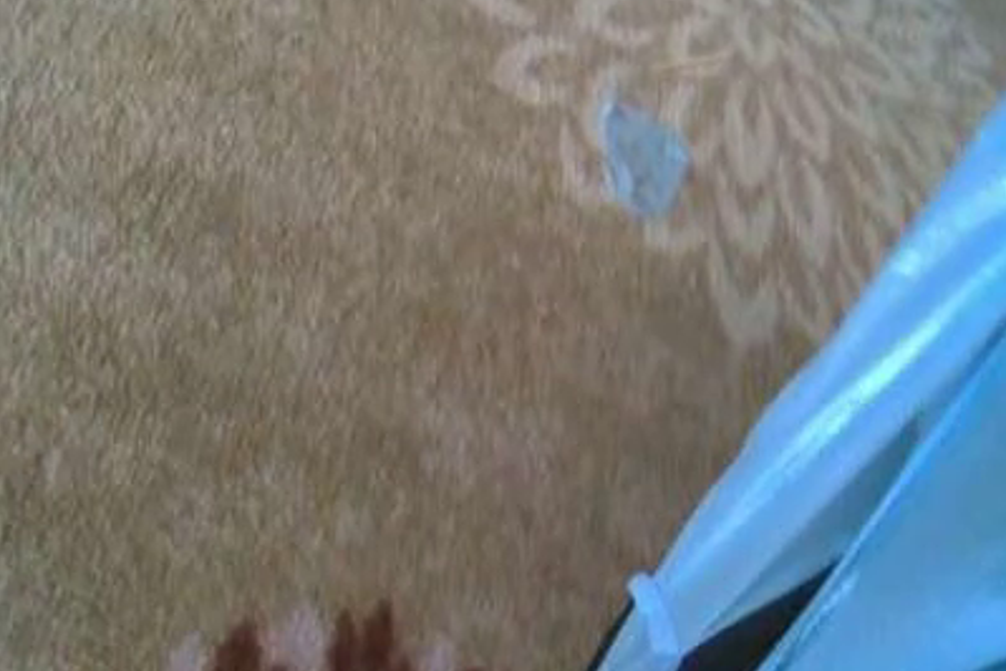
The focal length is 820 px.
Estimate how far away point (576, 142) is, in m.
0.42
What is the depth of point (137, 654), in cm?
26.3
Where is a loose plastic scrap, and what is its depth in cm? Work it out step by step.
Location: (641, 152)
Edges: (598, 141), (682, 183)
Span in pixels = sqrt((682 - 598)**2 + (183 - 141)**2) = 94 px
Physical span ~ 4.9 cm
Distance from the camera = focal length * physical span / span in pixels = 820 * 4.9 / 94 = 42.7 cm
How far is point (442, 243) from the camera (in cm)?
36.9
